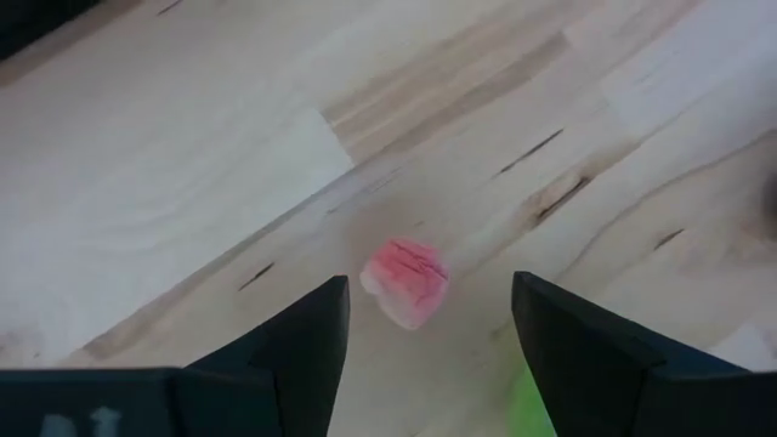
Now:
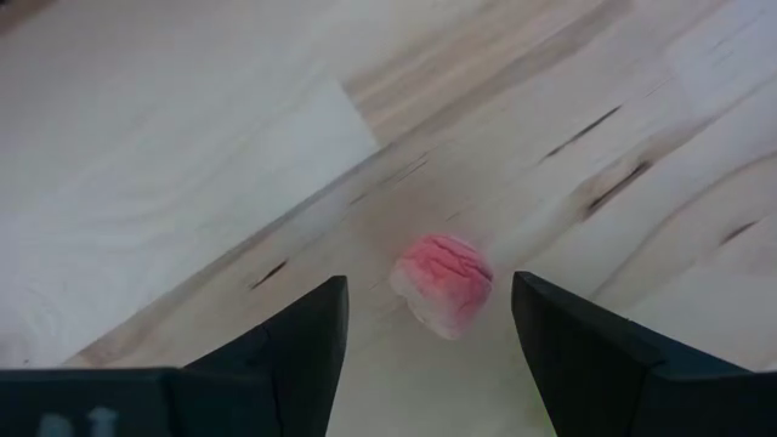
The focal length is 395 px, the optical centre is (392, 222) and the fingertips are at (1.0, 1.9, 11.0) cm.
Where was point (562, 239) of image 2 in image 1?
[516, 244]
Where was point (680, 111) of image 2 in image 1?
[615, 132]
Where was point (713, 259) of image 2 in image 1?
[647, 262]
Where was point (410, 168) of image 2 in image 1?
[381, 182]
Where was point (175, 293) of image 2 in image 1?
[173, 292]
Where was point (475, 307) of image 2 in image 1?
[430, 301]
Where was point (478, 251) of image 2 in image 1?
[436, 252]
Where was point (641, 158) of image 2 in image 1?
[582, 173]
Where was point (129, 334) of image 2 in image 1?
[130, 329]
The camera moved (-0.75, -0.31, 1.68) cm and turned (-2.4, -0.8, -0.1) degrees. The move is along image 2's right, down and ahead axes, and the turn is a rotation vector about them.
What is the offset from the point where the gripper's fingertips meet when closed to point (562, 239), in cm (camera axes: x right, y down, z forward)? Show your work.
In image 1: (516, 244)
Lens distortion: small
Corrected for the turn = (516, 244) rotated by (2.4, 0.8, 0.1) degrees = (522, 228)
Shift in x = 522 − 562 = -40 px
Pixels from centre = 522 − 392 = 130 px
Depth = (focal length × move right − pixels from centre × move ahead) / shift = (395 × (-0.75) − 130 × 1.68) / (-40) = (-296.25 − 218.4) / (-40) = -514.65 / (-40) = 12.9 cm
Right of the camera = (x − centre x) × depth / focal length = (562 − 392) × 12.9 / 395 = 5.6 cm
Down from the camera = (y − centre y) × depth / focal length = (239 − 222) × 12.9 / 395 = 0.6 cm
Offset = (right, down, depth) − fingertips = (5.6, 0.6, 12.9) − (1.0, 1.9, 11.0) = (4.6, -1.3, 1.9) cm
Between the fingers? no
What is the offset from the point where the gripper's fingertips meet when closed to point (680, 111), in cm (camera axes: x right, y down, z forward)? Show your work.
In image 1: (615, 132)
Lens distortion: small
Corrected for the turn = (615, 132) rotated by (2.4, 0.8, 0.1) degrees = (625, 114)
Shift in x = 625 − 680 = -55 px
Pixels from centre = 625 − 392 = 233 px
Depth = (focal length × move right − pixels from centre × move ahead) / shift = (395 × (-0.75) − 233 × 1.68) / (-55) = (-296.25 − 391.44) / (-55) = -687.69 / (-55) = 12.5 cm
Right of the camera = (x − centre x) × depth / focal length = (680 − 392) × 12.5 / 395 = 9.1 cm
Down from the camera = (y − centre y) × depth / focal length = (111 − 222) × 12.5 / 395 = -3.5 cm
Offset = (right, down, depth) − fingertips = (9.1, -3.5, 12.5) − (1.0, 1.9, 11.0) = (8.1, -5.4, 1.5) cm
Between the fingers? no
